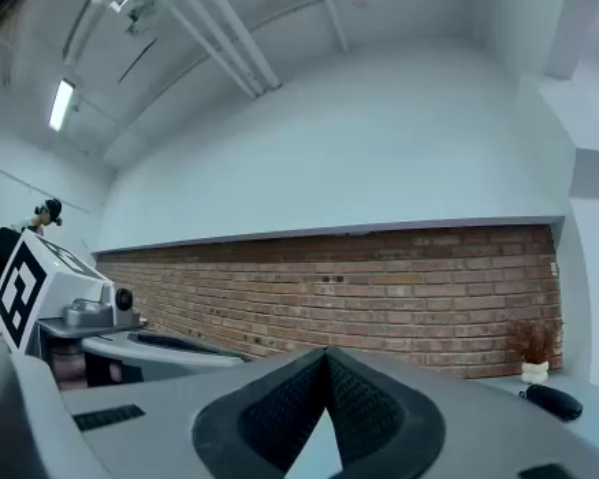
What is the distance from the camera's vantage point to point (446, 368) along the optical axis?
64.2 centimetres

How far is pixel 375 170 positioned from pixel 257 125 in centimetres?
107.2

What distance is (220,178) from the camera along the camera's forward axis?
1496 millimetres

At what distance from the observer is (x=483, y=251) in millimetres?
715

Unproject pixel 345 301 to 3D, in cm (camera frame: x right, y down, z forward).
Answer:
(21.6, 30.0, 94.5)

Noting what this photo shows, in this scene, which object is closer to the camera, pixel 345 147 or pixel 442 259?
pixel 442 259

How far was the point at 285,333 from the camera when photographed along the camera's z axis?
1032 millimetres

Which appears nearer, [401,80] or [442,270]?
[442,270]

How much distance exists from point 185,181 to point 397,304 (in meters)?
1.922

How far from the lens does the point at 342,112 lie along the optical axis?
1172 mm

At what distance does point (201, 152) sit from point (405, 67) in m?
1.812

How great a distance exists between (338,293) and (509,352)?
2.736 feet

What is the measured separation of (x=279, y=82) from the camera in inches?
63.89

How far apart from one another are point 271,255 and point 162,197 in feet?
4.858

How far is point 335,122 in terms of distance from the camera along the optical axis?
1.169 metres

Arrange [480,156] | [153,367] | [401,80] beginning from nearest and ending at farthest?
[153,367], [480,156], [401,80]

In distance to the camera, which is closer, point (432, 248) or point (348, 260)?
point (432, 248)

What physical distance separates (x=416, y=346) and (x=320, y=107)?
4.985 ft

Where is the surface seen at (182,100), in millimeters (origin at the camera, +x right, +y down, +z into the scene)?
(-1462, -1682, 2142)

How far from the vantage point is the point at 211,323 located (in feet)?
4.221

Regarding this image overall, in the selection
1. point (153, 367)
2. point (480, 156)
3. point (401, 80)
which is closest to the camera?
point (153, 367)

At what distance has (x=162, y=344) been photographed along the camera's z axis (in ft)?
0.448

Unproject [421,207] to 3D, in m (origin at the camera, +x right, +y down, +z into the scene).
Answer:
(0.520, -0.143, 0.785)
